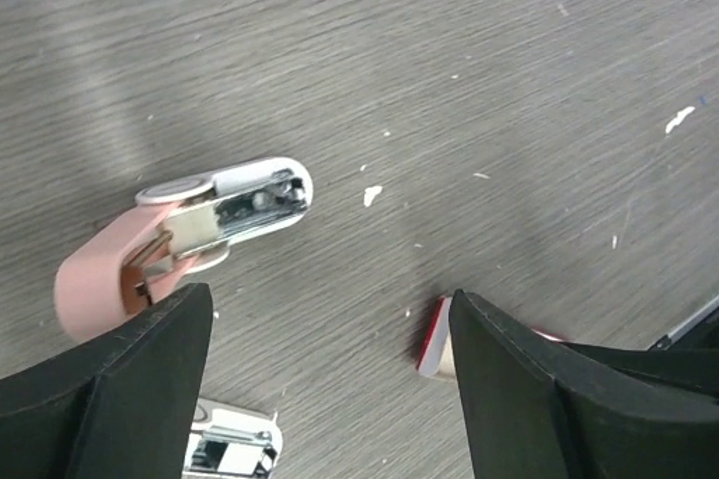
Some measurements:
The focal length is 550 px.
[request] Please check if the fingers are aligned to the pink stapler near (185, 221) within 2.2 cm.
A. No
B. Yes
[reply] A
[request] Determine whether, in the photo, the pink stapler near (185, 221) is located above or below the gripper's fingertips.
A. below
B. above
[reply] B
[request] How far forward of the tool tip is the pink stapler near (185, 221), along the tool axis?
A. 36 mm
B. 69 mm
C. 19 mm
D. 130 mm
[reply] A
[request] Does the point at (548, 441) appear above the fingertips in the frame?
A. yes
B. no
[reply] B
